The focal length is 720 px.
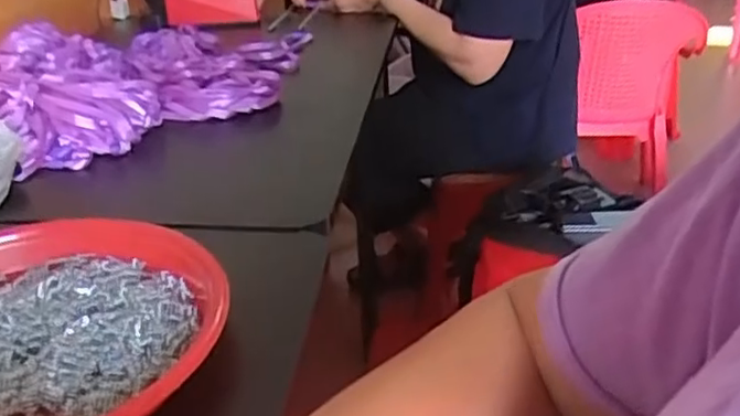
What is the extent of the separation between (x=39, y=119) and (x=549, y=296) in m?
0.57

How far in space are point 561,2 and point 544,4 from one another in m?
0.06

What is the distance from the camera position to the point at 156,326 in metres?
0.44

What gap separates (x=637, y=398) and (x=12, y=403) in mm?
318

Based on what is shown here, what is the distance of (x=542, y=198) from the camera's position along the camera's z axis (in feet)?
3.67

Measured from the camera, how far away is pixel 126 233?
0.52 meters

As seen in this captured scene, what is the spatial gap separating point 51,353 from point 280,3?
3.837 ft

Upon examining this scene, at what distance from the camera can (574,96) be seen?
132.6 cm

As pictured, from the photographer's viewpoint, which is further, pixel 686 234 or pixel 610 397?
pixel 610 397

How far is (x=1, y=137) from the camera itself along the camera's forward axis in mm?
570

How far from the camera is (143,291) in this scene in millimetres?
476

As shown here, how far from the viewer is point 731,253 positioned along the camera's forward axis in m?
0.26

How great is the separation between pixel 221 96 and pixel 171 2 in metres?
0.42

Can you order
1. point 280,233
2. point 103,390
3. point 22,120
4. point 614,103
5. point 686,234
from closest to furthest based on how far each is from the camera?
point 686,234, point 103,390, point 280,233, point 22,120, point 614,103

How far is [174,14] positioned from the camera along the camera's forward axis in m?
1.16

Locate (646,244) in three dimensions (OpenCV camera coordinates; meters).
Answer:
(0.115, 0.015, 0.297)

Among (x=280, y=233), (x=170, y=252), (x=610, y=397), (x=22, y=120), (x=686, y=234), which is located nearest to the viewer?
(x=686, y=234)

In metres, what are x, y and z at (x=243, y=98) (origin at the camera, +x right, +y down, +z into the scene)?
(-0.141, -0.122, 0.795)

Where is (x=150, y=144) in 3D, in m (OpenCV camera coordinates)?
(-0.231, -0.068, 0.756)

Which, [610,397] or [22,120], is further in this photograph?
[22,120]

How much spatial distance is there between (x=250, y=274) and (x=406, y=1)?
2.478 ft

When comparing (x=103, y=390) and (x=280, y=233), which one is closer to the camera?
(x=103, y=390)

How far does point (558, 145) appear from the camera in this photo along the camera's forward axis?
1.36 meters
